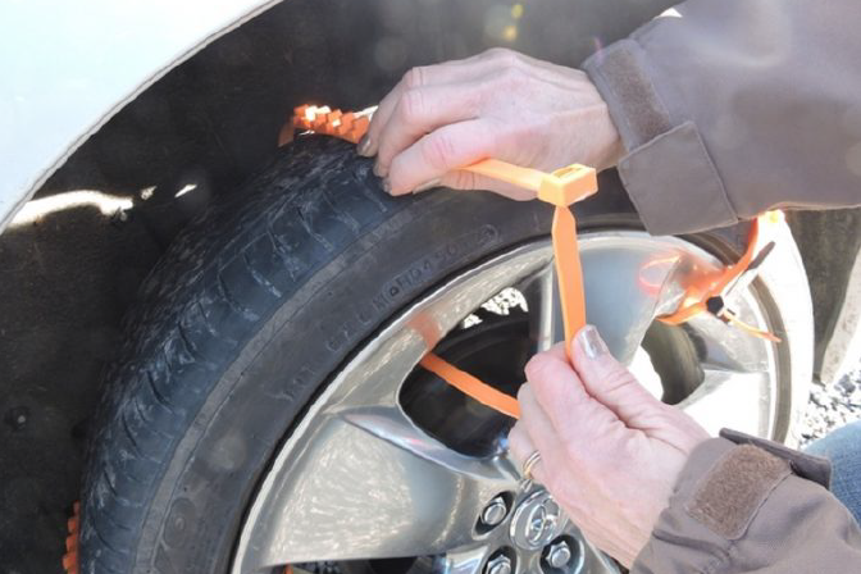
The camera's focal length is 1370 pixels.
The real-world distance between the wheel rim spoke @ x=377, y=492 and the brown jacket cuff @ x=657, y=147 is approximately 34 cm.
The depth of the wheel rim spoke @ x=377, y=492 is 105 cm.
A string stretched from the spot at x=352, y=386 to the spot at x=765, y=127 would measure 34 cm.
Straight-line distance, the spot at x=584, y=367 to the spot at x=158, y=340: 30 cm.
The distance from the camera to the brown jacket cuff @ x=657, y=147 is 94 cm.
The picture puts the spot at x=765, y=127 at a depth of 95 cm.
